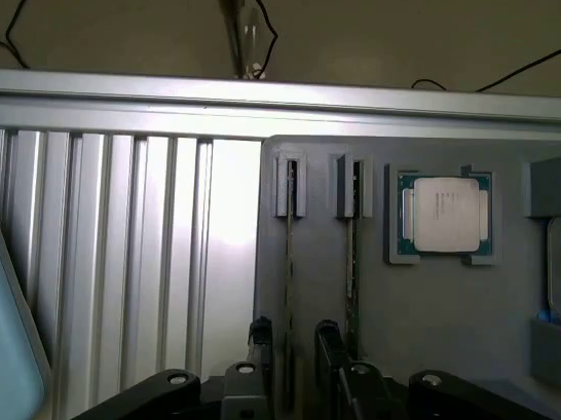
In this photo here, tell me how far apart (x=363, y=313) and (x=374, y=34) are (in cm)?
107.9

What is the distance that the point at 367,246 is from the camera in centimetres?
24.1

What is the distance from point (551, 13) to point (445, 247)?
1303 mm

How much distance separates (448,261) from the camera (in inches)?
9.56

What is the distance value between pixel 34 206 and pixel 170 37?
99.8 cm

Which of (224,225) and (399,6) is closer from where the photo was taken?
(224,225)

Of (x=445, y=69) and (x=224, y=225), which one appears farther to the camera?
(x=445, y=69)

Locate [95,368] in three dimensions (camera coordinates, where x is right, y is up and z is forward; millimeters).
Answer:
(-111, -95, 233)

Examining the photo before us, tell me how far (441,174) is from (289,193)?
9.6cm

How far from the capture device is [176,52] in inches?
43.30

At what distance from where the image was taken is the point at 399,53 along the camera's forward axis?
1144 millimetres

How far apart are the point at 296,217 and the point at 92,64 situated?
107.1 centimetres

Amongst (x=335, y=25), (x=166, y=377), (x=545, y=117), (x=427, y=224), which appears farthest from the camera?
(x=335, y=25)

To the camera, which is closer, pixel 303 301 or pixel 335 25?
pixel 303 301

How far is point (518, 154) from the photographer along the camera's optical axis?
0.817 ft

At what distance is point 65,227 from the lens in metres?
0.24

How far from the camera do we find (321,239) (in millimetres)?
240

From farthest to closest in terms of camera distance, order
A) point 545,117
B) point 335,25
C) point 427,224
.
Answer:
point 335,25, point 545,117, point 427,224

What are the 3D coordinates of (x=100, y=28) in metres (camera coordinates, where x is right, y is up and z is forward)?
(-0.496, 0.500, 1.087)

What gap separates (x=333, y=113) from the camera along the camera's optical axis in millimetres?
255

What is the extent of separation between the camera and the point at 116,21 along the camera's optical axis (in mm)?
1091

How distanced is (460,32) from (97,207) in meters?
1.22

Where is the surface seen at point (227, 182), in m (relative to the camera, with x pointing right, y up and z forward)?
(-0.032, 0.017, 0.243)
